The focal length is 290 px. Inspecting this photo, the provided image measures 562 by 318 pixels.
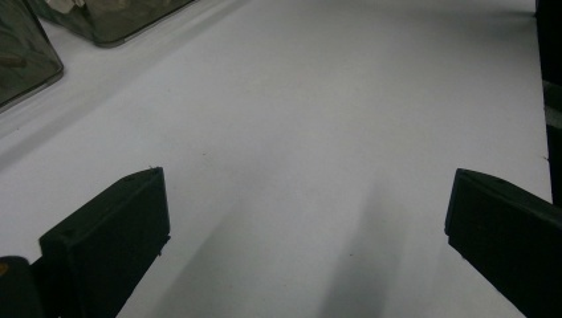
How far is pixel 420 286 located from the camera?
4.51 inches

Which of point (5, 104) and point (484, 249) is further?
point (5, 104)

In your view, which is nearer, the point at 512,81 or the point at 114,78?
the point at 114,78

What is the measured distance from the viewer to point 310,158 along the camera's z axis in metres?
0.15

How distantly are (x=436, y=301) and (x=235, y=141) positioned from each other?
112 millimetres

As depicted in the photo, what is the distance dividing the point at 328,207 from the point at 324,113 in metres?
0.06

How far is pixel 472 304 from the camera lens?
0.370 ft

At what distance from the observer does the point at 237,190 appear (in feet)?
0.43

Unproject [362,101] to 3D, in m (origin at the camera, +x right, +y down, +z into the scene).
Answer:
(0.050, -0.036, 0.178)

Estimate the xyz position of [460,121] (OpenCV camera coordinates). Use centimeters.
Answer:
(11.2, -2.4, 17.8)

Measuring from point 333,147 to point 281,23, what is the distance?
124 mm

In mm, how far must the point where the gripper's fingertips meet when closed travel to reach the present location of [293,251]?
31

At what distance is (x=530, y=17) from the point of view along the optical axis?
282mm

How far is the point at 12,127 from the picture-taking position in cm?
13.6

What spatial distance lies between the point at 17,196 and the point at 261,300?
10.7 cm

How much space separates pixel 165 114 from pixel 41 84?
68 millimetres

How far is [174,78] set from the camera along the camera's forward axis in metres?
0.17

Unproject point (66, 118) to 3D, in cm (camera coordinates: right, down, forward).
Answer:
(-10.7, -2.0, 14.3)

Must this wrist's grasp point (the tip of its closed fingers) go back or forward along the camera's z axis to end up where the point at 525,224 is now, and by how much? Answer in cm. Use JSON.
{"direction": "back", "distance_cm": 5.2}

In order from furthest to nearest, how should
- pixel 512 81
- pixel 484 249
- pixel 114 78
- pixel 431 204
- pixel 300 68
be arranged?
pixel 512 81
pixel 300 68
pixel 114 78
pixel 431 204
pixel 484 249

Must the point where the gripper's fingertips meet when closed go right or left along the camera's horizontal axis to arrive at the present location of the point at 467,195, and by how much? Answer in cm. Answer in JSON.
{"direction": "right", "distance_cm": 3.9}

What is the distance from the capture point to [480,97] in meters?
0.20

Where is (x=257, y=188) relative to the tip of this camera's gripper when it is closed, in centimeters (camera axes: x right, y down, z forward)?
(-2.0, 0.6, 1.9)

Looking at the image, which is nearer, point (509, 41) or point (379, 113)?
point (379, 113)

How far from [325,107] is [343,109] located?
11mm

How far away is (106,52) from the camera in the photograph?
17.6 centimetres

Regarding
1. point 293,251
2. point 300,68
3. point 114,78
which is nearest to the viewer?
point 293,251
